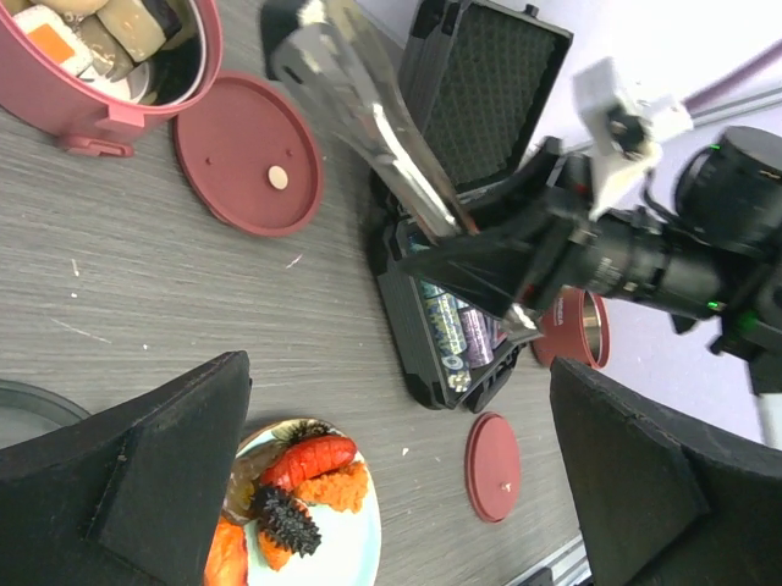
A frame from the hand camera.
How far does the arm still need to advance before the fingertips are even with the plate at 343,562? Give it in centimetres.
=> 3 centimetres
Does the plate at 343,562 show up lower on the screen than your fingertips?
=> yes
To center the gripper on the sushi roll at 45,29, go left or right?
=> left
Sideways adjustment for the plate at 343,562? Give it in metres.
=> 0.05 metres to the left
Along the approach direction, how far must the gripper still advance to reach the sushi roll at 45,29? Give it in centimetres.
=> 24 centimetres
